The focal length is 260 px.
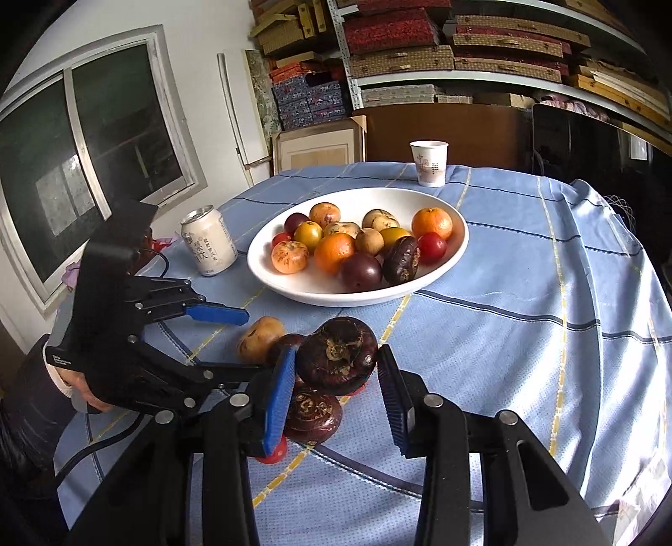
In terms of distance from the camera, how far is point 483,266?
0.825ft

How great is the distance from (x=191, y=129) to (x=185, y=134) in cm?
4.4

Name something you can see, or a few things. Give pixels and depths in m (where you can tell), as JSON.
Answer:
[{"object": "white oval bowl", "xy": [327, 296], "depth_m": 0.203}, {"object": "window", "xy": [105, 139]}, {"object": "yellowish round fruit", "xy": [261, 339], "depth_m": 0.190}, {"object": "paper cup", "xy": [429, 163], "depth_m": 0.419}, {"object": "dark brown water chestnut", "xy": [338, 357]}, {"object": "white drink can", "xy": [208, 242], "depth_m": 0.313}]

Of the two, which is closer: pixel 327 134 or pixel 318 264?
pixel 318 264

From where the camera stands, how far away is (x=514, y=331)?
7.13 inches

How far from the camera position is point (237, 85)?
3.801 feet

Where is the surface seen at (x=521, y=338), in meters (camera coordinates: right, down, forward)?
(0.153, 0.043, 0.173)

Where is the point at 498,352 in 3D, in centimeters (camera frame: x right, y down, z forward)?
(12.7, 5.2, 17.2)

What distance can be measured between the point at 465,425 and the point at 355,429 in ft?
0.365

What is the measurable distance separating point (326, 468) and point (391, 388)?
0.095 meters

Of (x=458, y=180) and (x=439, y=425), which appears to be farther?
(x=458, y=180)

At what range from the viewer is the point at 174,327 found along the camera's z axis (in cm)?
27.4

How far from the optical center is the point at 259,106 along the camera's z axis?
1.348m

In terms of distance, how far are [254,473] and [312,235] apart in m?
0.246

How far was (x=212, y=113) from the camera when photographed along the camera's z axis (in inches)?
44.74

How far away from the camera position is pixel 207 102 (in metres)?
1.078

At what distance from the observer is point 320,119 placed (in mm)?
1378

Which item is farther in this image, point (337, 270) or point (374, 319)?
point (337, 270)
